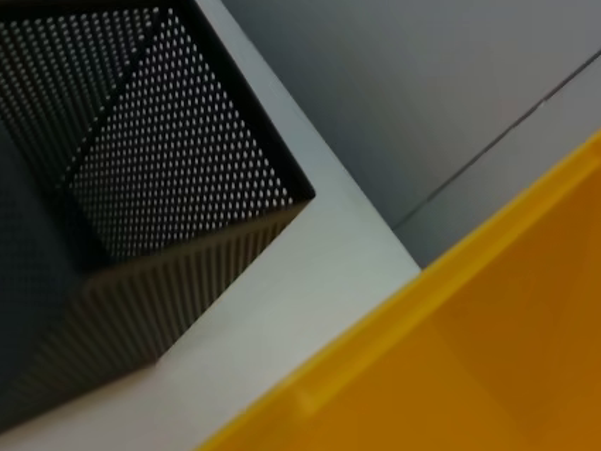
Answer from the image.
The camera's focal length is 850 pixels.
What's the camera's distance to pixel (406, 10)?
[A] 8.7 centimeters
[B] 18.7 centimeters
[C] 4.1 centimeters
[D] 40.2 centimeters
[D]
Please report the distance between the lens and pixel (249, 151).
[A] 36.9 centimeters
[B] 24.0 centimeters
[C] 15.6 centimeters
[B]
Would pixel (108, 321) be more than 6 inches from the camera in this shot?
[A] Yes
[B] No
[A]
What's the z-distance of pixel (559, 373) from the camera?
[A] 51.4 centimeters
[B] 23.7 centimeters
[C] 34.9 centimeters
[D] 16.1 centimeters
[C]
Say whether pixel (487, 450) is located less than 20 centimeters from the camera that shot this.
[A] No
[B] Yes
[A]
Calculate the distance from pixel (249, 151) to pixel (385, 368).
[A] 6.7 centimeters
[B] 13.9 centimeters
[B]
